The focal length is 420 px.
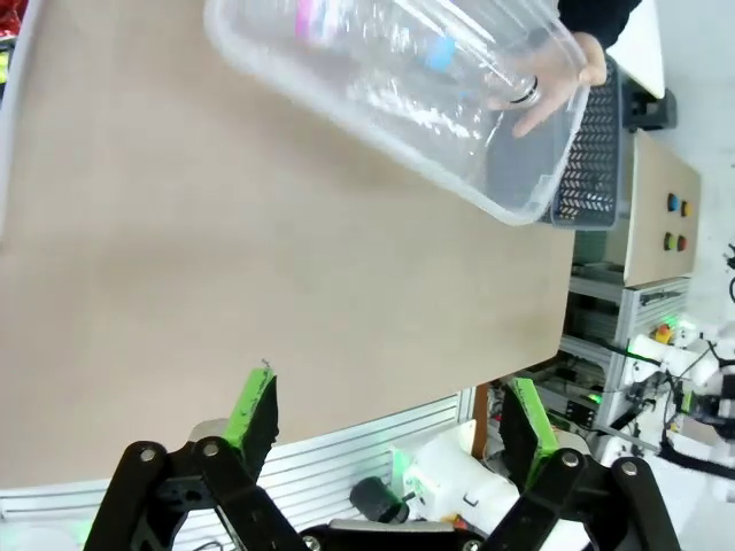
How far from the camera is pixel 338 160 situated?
0.502m

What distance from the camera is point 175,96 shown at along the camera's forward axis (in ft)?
1.273

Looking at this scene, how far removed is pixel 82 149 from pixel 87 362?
216 millimetres

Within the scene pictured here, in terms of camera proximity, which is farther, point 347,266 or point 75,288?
point 347,266

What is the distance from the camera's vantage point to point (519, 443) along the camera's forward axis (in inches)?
4.72

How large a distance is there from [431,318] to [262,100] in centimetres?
37.7

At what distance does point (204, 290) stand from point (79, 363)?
0.157 m

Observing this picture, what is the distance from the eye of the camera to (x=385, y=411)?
1.864 feet

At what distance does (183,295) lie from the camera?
0.412 meters

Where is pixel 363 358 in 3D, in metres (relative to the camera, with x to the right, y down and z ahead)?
(0.007, 0.097, 0.539)

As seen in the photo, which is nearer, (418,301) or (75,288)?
(75,288)

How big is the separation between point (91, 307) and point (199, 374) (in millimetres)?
138

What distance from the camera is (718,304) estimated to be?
124.0cm

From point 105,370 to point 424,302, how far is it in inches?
16.71

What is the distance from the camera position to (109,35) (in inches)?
13.25

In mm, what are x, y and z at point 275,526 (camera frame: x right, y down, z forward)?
(-17, 50, 76)

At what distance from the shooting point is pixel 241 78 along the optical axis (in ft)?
1.399

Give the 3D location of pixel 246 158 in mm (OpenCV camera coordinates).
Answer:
(-125, -140, 440)

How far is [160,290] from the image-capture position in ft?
1.306

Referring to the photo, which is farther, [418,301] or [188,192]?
[418,301]

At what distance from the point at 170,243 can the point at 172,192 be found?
0.178ft
